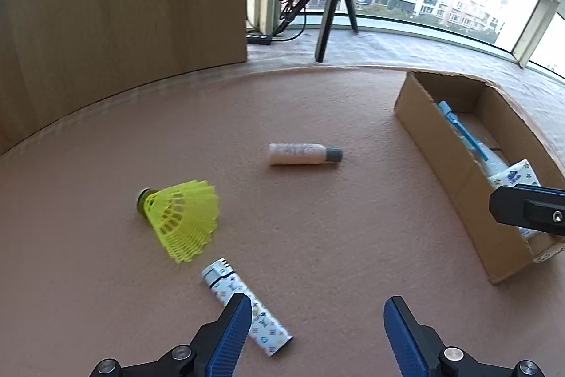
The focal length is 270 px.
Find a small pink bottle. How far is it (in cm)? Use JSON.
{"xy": [302, 154], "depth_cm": 25.1}
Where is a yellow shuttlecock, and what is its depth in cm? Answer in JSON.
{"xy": [181, 219], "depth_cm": 20.6}
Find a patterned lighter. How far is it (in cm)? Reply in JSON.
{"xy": [266, 328], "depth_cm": 17.8}
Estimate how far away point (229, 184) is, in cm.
24.3
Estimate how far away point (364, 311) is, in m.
0.204
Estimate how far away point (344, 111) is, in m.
0.315
